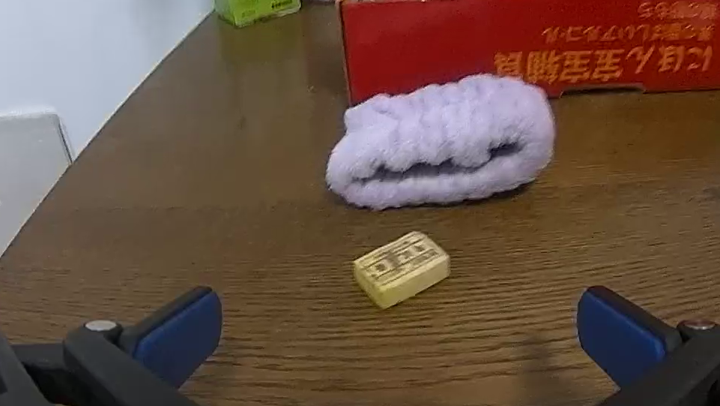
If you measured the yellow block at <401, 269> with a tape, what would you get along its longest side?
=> I'd put the yellow block at <401, 269> at 3.5 centimetres.
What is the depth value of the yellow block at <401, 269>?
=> Estimated at 20.6 centimetres.
